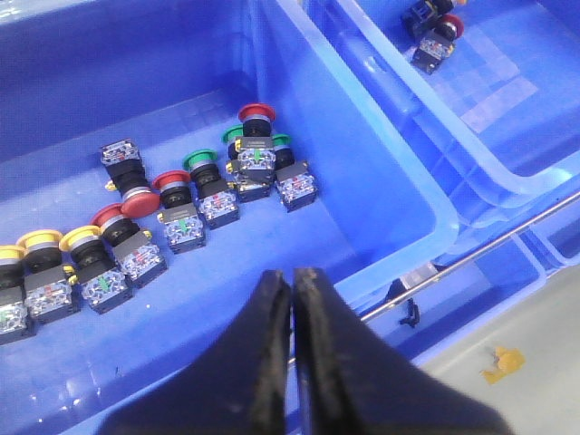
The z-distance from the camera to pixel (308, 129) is 43.1 centimetres.
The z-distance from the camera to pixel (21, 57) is 37.5 centimetres.
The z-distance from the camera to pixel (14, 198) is 44.6 centimetres.
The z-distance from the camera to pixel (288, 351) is 11.9 centimetres.
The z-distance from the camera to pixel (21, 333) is 37.5 centimetres.
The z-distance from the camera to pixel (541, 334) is 124.3 centimetres.
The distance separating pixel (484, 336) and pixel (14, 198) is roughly 119.3 centimetres.
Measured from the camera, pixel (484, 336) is 123.5 centimetres away.
